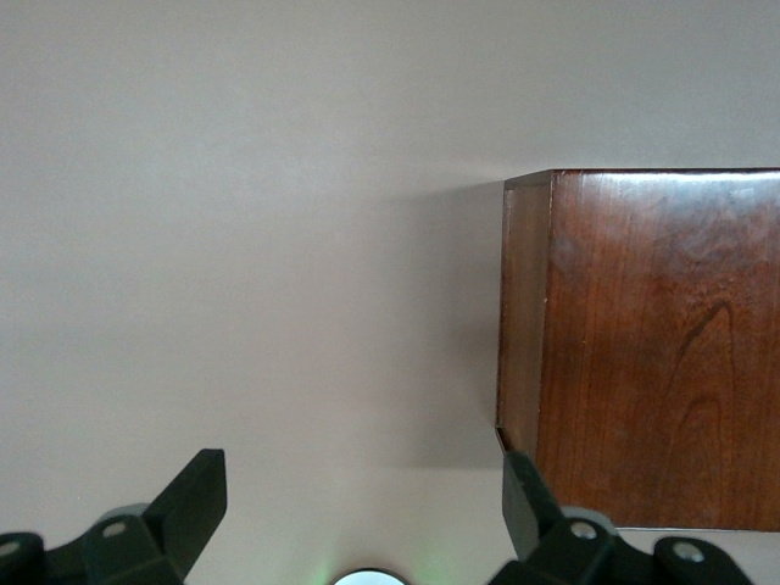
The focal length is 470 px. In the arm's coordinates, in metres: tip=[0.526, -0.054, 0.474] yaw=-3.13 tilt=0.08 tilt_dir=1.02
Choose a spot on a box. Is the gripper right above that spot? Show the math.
Box: pixel (646, 347)
Where the gripper would land: (401, 288)
Error right in the picture: about 0.226 m
Error up in the picture: about -0.029 m
Picture right, in the arm's axes = (cos(yaw), sin(yaw)) = (cos(-3.13), sin(-3.13)) = (-1.000, -0.012)
Picture up, in the arm's axes = (-sin(yaw), cos(yaw)) = (0.012, -1.000)
Move = error right * picture right + error up * picture up = 0.226 * (-1.000, -0.012) + (-0.029) * (0.012, -1.000) = (-0.226, 0.026) m
Target = tip + move = (0.526, -0.054) + (-0.226, 0.026) = (0.300, -0.028) m
Length of the move = sqrt((-0.226)^2 + 0.026^2) = 0.227 m
Lined up (within 0.02 m)? 0.227 >= 0.02, so no
